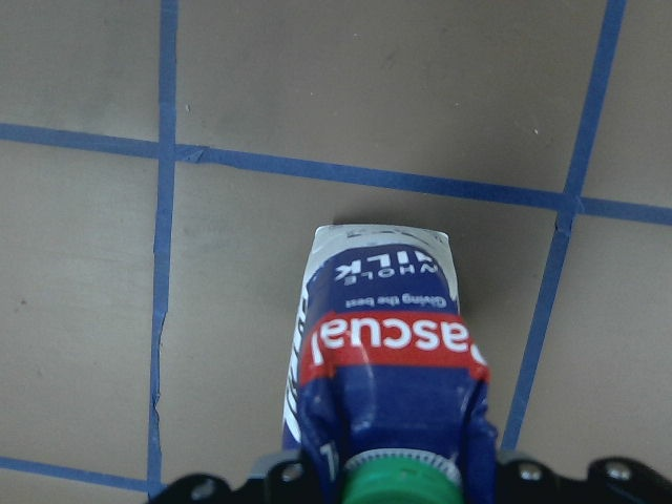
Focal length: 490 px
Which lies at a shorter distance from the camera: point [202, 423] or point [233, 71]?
point [233, 71]

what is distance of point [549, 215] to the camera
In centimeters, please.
28.4

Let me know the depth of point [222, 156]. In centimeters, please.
28.9

